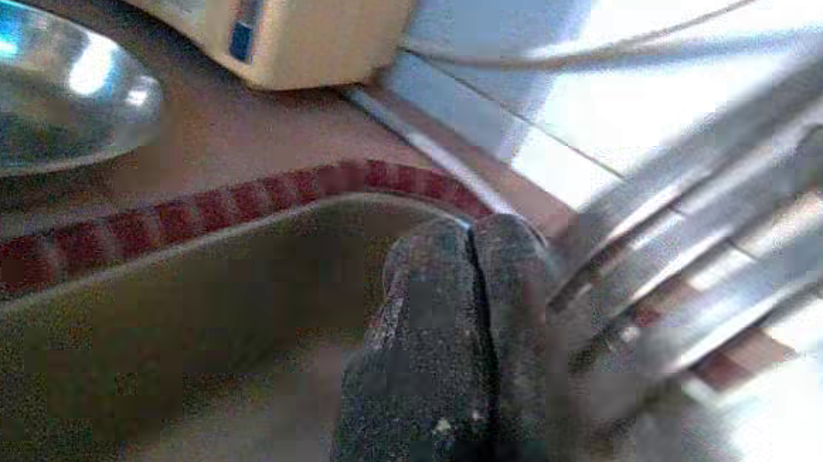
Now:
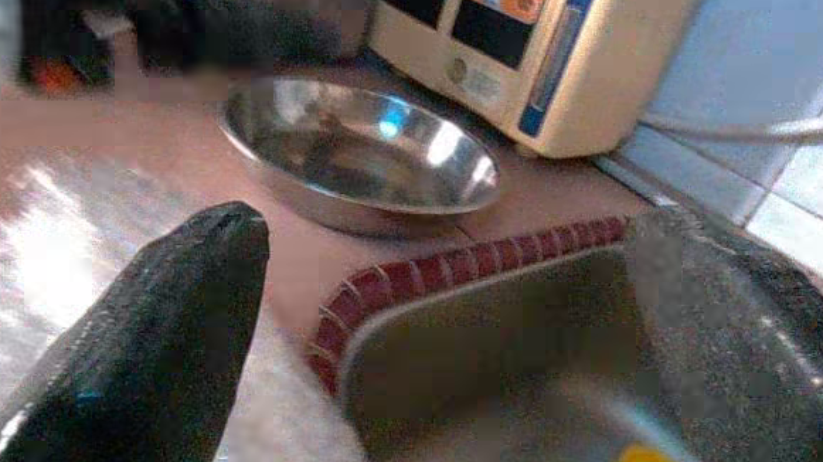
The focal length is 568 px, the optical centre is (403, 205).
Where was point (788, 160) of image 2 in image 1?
[545, 89]
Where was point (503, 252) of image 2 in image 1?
[167, 219]
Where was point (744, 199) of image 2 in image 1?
[507, 132]
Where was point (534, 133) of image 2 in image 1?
[247, 59]
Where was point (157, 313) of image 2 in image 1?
on the gripper
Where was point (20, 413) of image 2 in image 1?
out of view
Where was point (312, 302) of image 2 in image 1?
out of view
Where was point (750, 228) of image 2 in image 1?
[513, 163]
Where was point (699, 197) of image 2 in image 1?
[462, 132]
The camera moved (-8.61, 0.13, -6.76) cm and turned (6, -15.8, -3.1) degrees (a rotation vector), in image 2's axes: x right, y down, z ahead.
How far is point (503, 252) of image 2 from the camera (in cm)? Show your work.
In image 1: (167, 219)
Lens distortion: small
Corrected for the turn = (167, 219) rotated by (-6, 15.8, 3.1) degrees = (333, 268)
Parallax in x = 333 − 503 = -170 px
Pixels from centre = 333 − 403 = -70 px
Depth = (focal length × move right − pixels from centre × move ahead) ÷ parallax = (568 × (-8.61) − (-70) × (-6.76)) ÷ (-170) = (-4890.48 − 473.2) ÷ (-170) = -5363.68 ÷ (-170) = 31.6 cm
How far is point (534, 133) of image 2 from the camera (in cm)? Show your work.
In image 1: (247, 59)
Lens distortion: small
Corrected for the turn = (247, 59) rotated by (-6, 15.8, 3.1) degrees = (415, 121)
Parallax in x = 415 − 534 = -119 px
Pixels from centre = 415 − 403 = 12 px
Depth = (focal length × move right − pixels from centre × move ahead) ÷ parallax = (568 × (-8.61) − 12 × (-6.76)) ÷ (-119) = (-4890.48 − (-81.12)) ÷ (-119) = -4809.36 ÷ (-119) = 40.4 cm
